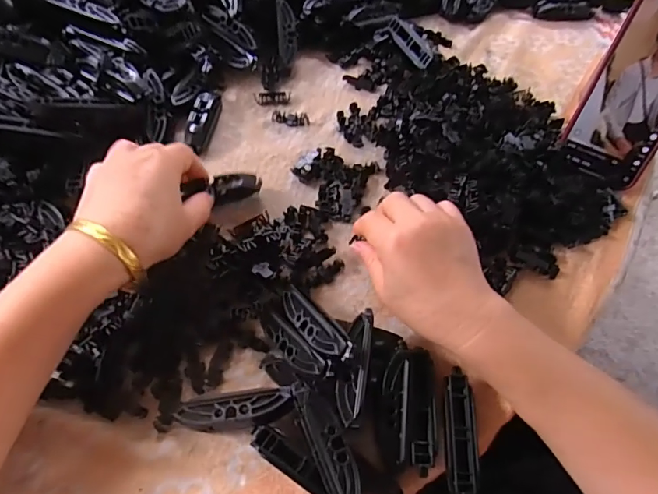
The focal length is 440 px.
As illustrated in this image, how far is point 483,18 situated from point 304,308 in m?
0.411

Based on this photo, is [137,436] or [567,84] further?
[567,84]

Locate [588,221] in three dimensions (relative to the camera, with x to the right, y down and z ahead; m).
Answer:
(0.214, -0.020, 0.358)

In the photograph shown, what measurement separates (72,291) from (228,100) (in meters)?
0.255

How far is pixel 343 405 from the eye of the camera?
265 millimetres

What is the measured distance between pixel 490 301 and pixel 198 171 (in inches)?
9.42

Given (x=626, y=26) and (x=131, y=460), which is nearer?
(x=131, y=460)

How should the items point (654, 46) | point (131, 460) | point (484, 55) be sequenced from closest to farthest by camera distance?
point (131, 460) < point (654, 46) < point (484, 55)

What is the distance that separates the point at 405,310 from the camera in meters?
0.292

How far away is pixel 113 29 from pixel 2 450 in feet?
1.194

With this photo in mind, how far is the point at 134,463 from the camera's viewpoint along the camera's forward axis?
10.55 inches

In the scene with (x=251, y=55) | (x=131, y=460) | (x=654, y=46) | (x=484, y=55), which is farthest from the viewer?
(x=484, y=55)

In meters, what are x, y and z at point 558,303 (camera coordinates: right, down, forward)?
(0.184, 0.046, 0.342)

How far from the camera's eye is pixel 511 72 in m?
0.472

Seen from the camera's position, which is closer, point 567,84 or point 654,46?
point 654,46

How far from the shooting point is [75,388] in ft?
0.961

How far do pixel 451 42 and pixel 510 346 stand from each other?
352 millimetres

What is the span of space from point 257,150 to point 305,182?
0.188 feet

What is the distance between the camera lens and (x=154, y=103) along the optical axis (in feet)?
1.305

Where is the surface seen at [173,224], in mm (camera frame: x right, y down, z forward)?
(-101, -14, 295)

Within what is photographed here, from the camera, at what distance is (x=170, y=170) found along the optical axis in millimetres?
304

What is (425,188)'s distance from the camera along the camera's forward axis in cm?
37.7

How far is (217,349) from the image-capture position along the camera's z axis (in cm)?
31.3
